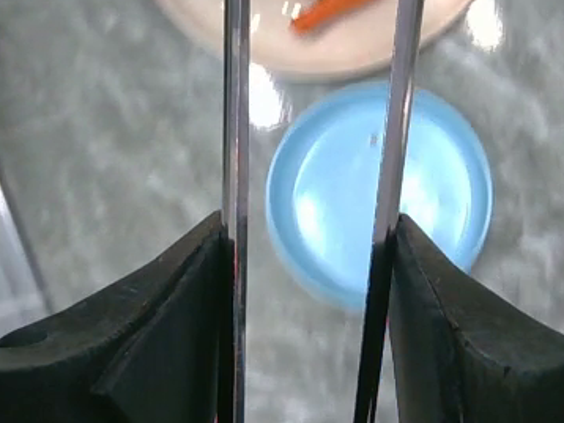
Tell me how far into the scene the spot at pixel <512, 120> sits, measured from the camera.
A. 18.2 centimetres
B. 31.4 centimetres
B
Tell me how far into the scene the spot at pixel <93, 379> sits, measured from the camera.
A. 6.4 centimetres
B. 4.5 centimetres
A
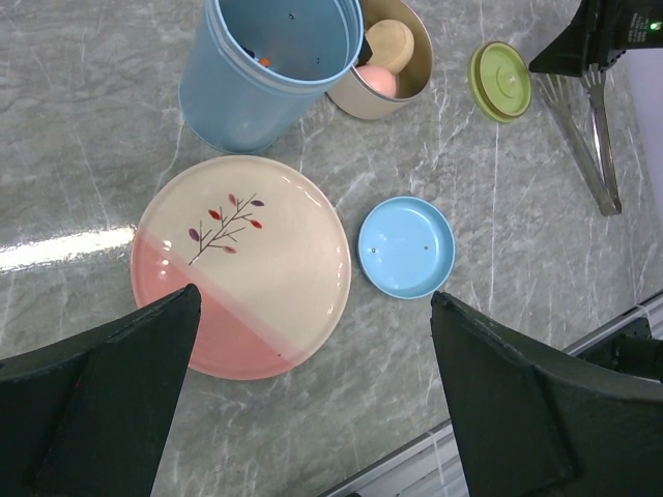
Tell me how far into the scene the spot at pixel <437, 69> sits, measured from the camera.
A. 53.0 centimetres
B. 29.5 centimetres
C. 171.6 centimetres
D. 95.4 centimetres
A
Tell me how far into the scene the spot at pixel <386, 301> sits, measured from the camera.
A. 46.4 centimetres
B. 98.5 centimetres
A
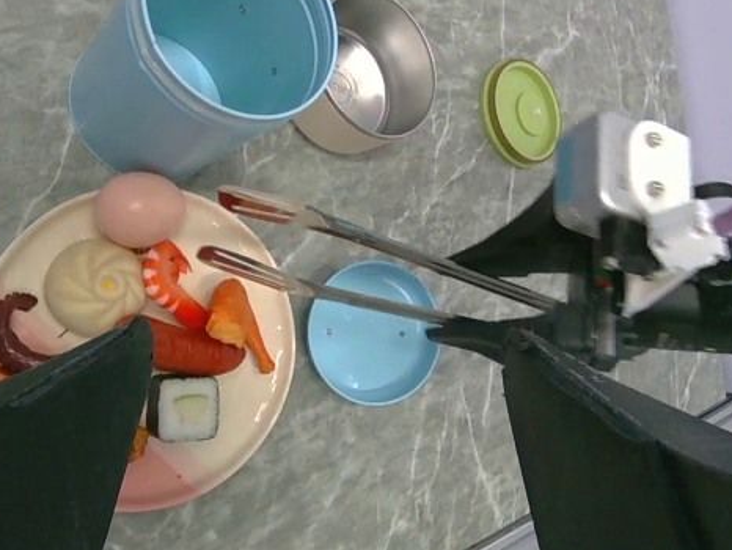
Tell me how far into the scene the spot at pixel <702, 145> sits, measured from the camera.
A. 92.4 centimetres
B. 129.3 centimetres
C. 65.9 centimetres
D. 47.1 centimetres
A
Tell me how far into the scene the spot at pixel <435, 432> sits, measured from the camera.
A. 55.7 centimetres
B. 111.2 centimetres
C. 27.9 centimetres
A
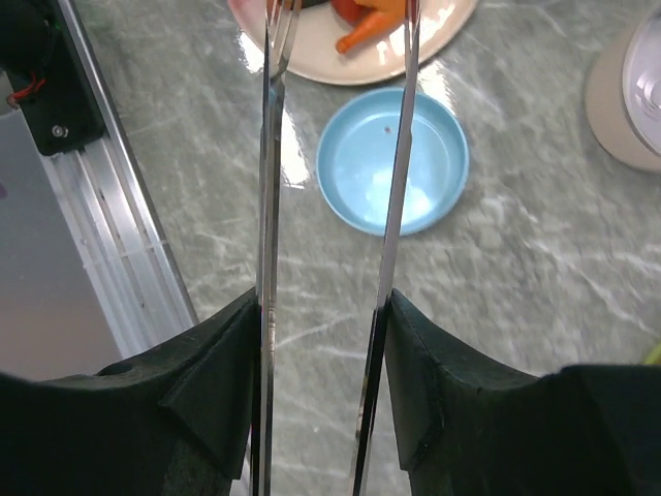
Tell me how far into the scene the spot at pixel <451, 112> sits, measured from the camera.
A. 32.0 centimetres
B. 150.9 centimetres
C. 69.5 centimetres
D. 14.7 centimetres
A
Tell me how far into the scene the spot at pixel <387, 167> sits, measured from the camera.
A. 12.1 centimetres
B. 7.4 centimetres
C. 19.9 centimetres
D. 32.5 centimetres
D
